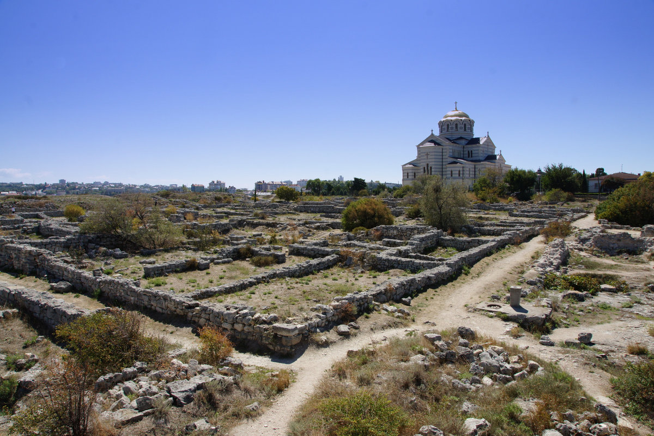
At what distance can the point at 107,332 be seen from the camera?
25.2 ft

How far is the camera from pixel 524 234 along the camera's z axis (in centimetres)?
2503

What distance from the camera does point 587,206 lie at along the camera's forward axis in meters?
46.1

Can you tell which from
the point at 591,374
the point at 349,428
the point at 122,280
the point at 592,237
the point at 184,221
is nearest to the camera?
the point at 349,428

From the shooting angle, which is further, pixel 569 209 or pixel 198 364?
pixel 569 209

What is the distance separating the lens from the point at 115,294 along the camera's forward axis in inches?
498

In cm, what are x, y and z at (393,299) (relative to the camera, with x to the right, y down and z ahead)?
(234, 286, 1258)

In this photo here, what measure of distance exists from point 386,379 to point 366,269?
1003 cm

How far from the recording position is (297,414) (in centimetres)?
616

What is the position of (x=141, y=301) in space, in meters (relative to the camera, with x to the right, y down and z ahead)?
(-6.09, 2.74, 11.80)

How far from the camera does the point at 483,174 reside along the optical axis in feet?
225

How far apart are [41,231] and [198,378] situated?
24337 millimetres

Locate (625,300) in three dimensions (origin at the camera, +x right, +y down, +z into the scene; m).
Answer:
(10.29, 2.85, 12.38)

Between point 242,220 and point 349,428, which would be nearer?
point 349,428

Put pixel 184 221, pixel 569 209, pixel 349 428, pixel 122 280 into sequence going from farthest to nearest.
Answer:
pixel 569 209, pixel 184 221, pixel 122 280, pixel 349 428

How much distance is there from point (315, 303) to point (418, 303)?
3.65 meters

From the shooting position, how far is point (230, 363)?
7.79 metres

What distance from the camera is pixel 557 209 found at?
40062 mm

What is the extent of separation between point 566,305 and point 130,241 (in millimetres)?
21299

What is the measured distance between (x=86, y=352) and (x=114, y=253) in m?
13.3

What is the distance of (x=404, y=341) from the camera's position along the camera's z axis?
8.72m

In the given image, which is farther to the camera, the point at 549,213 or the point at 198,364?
the point at 549,213

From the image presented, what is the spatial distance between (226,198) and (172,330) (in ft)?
174
